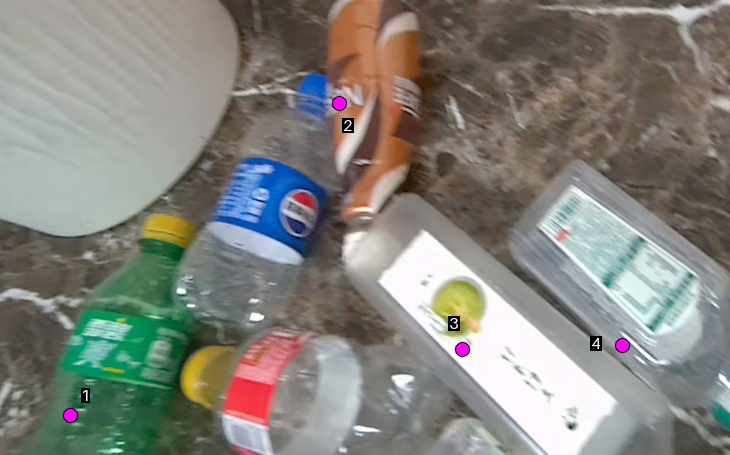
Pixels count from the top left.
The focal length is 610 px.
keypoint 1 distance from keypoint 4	29.9 cm.
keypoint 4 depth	25.5 cm.
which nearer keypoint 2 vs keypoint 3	Keypoint 3.
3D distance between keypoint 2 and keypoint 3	16.6 cm.
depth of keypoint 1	39.2 cm.
